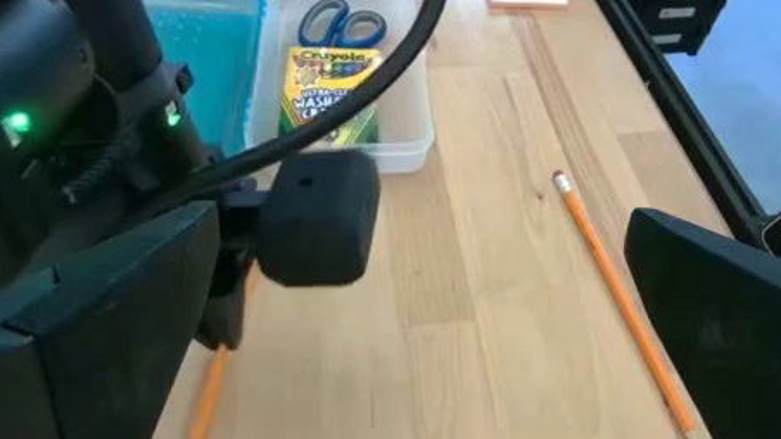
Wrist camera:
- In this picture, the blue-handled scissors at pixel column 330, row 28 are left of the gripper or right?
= left
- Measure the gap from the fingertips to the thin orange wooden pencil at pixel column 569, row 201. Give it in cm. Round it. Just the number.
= 31
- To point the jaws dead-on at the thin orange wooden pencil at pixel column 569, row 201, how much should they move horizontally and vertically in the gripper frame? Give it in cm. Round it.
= right by 13, then down by 12
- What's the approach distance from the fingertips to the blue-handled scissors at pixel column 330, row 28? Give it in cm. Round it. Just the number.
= 41
